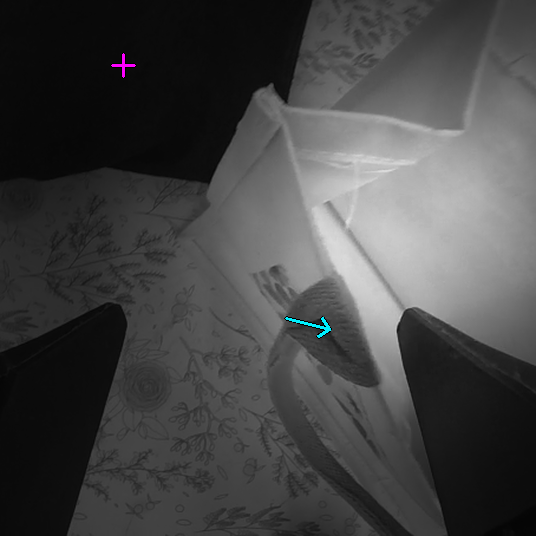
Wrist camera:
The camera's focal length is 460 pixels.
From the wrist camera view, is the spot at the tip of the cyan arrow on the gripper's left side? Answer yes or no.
No.
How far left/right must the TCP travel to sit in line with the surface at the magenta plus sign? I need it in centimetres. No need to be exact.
Left: 9 centimeters.
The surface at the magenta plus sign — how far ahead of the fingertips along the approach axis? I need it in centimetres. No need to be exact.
21 centimeters.
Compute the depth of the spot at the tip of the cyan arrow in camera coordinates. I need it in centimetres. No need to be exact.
14 centimeters.
